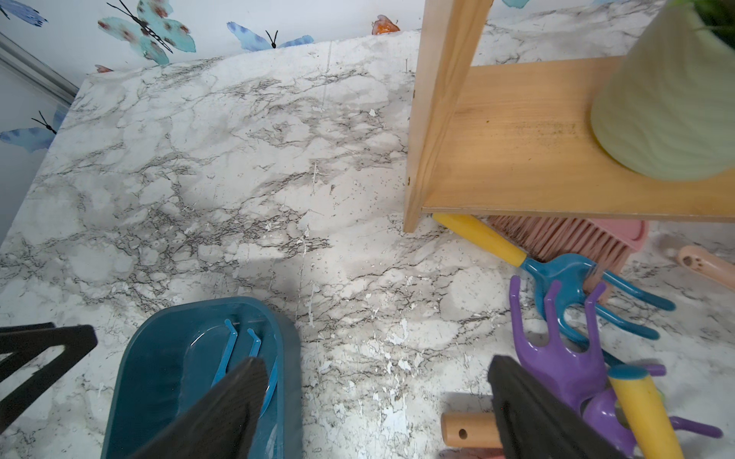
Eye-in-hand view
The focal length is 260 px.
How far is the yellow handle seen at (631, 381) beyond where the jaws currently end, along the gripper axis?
2.4 in.
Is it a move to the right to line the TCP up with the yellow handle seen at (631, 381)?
Yes.
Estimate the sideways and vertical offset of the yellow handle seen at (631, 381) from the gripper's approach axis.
7.6 in to the right and 3.6 in down.
